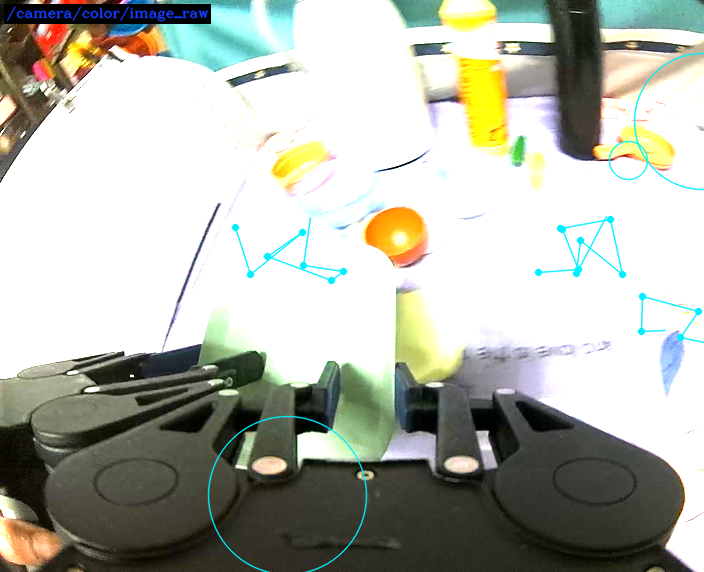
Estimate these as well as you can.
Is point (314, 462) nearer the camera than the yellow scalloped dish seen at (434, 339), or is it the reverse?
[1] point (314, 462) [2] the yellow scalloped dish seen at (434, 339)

1

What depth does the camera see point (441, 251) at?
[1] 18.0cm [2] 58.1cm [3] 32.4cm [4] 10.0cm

3

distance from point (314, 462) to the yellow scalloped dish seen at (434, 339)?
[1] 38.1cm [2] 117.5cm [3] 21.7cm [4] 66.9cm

3

